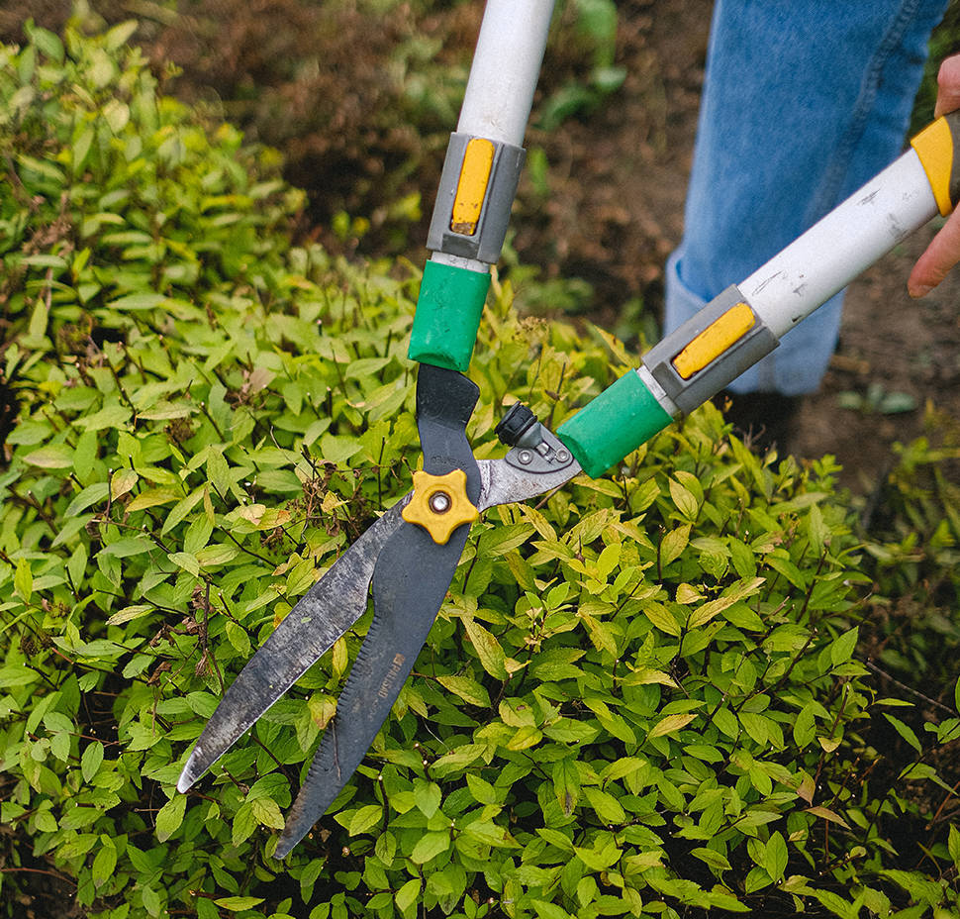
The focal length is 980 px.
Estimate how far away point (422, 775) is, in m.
0.634
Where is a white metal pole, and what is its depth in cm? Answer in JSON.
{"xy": [842, 245], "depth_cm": 61.8}
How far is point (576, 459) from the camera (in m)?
0.637
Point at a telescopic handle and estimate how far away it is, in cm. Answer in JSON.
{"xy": [768, 301], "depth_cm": 62.3}
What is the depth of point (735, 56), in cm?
84.3
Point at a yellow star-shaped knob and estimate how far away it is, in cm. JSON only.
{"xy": [440, 504], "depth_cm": 61.2}
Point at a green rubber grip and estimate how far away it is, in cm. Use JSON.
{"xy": [447, 316], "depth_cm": 63.3}
